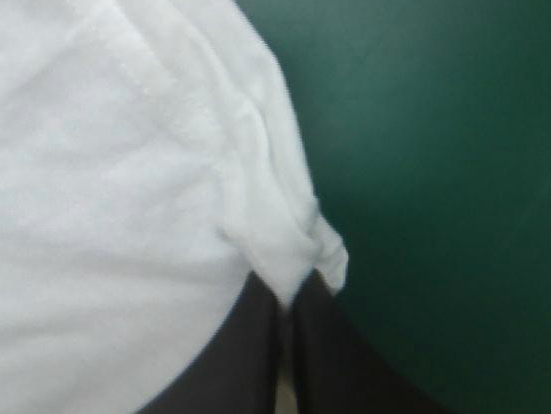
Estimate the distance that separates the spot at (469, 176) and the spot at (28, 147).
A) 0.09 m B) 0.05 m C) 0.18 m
A
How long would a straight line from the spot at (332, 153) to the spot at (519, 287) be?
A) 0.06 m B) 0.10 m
A
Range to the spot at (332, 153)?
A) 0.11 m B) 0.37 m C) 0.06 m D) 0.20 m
A
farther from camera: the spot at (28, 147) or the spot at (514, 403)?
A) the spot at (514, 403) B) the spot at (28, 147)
A
